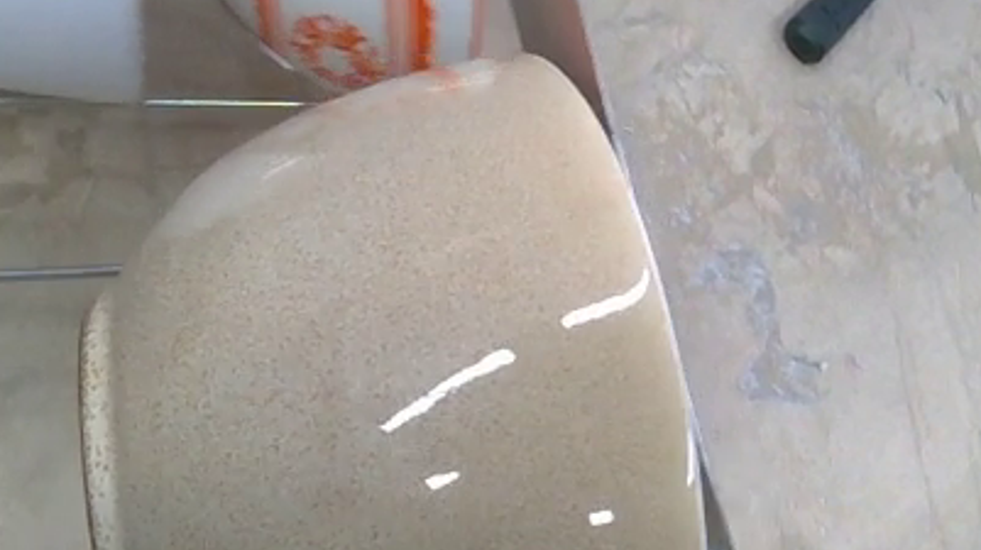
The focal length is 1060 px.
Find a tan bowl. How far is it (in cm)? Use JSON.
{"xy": [395, 455], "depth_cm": 10.1}
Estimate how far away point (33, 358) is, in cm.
25.2
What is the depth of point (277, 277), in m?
0.107
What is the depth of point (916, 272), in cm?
37.0
